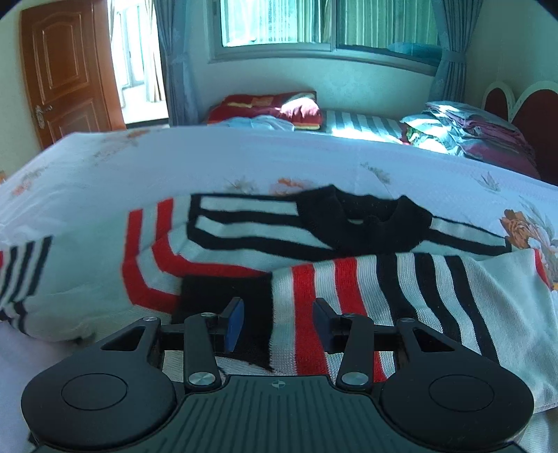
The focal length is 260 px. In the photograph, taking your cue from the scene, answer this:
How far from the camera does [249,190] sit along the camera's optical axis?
326 mm

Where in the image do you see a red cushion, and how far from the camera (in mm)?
(279, 108), 1325 mm

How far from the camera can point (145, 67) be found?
281.2 centimetres

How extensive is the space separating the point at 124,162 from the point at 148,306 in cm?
34.3

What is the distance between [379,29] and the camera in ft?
4.50

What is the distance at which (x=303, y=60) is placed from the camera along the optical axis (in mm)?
1434

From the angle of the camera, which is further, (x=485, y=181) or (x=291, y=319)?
(x=485, y=181)

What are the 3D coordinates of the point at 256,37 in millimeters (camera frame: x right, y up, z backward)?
(-166, 1486, -1468)

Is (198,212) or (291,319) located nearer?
(291,319)

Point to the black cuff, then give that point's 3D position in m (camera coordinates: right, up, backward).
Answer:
(223, 292), at (-0.044, -0.041, -0.199)

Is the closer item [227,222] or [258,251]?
[258,251]

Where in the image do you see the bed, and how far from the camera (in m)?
[243,160], 0.384 m

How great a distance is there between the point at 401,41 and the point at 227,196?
7.110 feet

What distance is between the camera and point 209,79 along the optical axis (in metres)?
1.58

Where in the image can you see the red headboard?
(523, 108)

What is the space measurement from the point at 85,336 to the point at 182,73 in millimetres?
1884

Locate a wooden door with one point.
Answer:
(66, 70)

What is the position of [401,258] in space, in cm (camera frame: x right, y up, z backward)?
(10.9, -1.5, -21.2)

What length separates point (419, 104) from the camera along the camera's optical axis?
1438 mm

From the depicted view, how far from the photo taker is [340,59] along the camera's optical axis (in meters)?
1.39

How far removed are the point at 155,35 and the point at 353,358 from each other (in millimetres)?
4132

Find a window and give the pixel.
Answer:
[314, 24]

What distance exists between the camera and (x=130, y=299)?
0.20 metres
